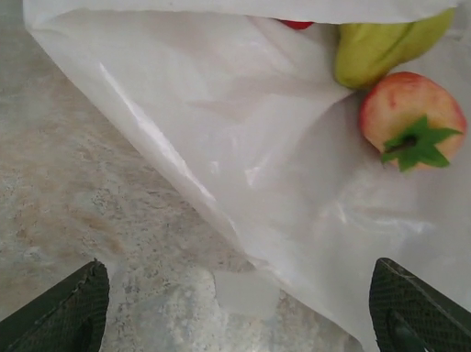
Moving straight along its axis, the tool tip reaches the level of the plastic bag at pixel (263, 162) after 0.099 meters.
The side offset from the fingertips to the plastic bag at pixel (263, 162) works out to 0.014 meters right.
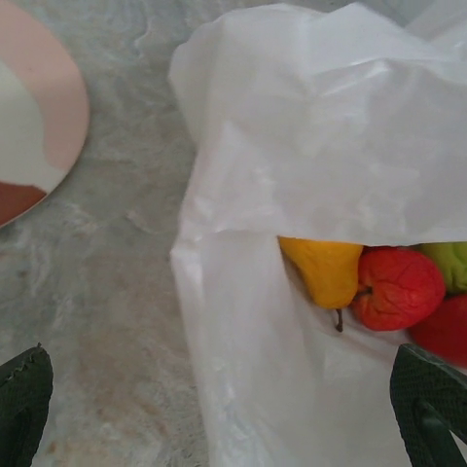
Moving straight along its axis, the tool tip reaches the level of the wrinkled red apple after 0.142 meters.
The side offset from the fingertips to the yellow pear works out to 0.071 meters right.
